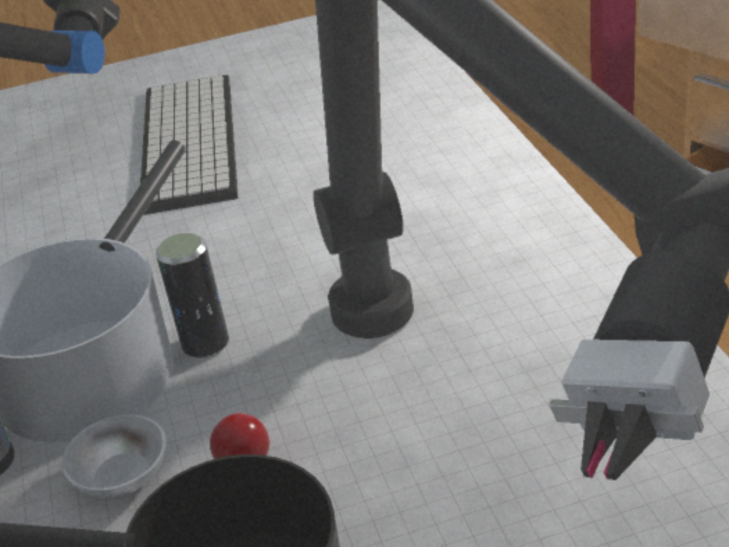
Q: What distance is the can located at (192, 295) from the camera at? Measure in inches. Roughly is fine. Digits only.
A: 46
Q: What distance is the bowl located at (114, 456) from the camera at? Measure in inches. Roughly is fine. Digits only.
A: 44
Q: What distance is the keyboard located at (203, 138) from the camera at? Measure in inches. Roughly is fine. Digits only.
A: 63
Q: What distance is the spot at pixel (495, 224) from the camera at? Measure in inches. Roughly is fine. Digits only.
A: 54
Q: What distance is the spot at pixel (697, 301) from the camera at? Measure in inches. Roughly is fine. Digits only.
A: 28
